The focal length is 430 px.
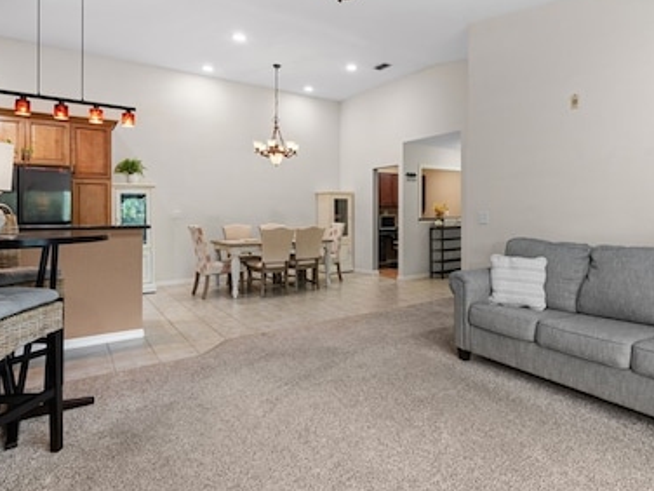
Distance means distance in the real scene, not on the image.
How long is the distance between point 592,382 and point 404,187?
16.3 feet

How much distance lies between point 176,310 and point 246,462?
3567 millimetres

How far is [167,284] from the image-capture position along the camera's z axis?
24.0 ft

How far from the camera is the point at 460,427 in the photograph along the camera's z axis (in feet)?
7.81

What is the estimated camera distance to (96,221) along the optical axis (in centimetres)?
622

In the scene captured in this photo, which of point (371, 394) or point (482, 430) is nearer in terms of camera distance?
point (482, 430)

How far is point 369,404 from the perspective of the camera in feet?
8.93

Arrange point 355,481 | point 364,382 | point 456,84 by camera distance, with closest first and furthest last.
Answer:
point 355,481 → point 364,382 → point 456,84

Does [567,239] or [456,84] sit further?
[456,84]

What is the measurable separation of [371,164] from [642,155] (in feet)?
16.7

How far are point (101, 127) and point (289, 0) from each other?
329cm

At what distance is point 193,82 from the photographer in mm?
7242

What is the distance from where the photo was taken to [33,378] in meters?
3.50

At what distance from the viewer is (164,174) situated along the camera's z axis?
717 cm

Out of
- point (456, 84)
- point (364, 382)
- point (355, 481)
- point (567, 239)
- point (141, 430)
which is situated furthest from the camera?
point (456, 84)

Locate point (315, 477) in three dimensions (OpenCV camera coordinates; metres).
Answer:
(-0.02, 1.02, 2.04)

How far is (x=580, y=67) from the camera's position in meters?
3.41

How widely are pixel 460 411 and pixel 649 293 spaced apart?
4.95 ft

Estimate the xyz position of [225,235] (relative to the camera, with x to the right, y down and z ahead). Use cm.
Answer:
(-157, -20, 738)

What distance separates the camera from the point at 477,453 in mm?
2120

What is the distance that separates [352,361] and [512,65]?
3212 millimetres

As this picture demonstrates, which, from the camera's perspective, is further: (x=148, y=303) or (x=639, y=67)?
(x=148, y=303)

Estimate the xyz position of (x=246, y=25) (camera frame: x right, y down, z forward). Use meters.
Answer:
(-0.88, -2.53, 4.90)
